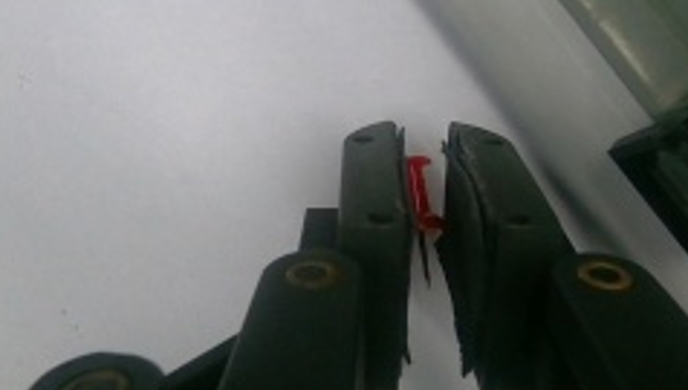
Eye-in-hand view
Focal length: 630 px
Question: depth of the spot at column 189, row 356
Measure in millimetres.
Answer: ~119 mm

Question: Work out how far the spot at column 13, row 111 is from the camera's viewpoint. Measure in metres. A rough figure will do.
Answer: ~0.12 m

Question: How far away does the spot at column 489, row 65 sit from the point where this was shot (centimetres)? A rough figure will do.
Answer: ~11 cm

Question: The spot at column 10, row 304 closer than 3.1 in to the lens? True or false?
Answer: False

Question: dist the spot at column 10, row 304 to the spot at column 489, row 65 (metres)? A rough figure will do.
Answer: ~0.10 m

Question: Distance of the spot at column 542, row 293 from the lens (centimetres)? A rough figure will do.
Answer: ~7 cm

